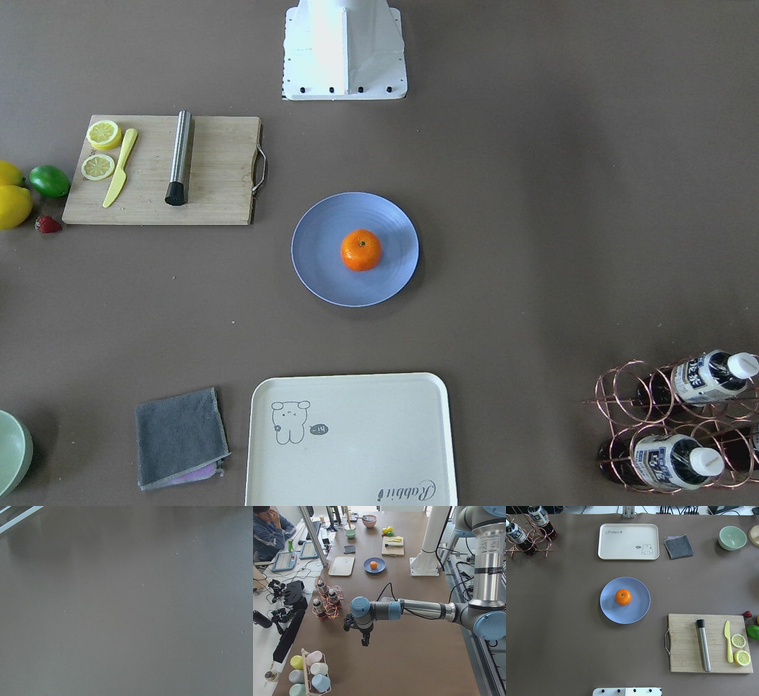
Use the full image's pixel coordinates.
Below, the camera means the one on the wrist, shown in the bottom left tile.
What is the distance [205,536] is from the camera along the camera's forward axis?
357 mm

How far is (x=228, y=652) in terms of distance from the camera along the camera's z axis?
0.37m

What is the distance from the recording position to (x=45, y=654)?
365 mm

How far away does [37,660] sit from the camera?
0.37 metres

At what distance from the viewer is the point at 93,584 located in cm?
35.9

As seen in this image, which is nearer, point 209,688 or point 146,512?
point 146,512

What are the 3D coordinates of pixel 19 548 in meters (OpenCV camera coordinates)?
(-0.207, -0.104, 0.353)

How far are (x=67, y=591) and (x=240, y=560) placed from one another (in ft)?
1.13

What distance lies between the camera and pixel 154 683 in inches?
14.69

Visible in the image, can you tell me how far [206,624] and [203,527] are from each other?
18.8cm

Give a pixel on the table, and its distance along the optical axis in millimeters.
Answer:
[127,625], 365 millimeters

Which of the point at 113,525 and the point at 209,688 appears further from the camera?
the point at 209,688

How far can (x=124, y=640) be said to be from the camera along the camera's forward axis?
0.37 metres

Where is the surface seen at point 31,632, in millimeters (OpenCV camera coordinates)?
(-189, 61, 362)

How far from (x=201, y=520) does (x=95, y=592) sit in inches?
9.75

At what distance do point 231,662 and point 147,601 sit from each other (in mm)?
214

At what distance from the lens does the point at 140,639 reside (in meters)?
0.37
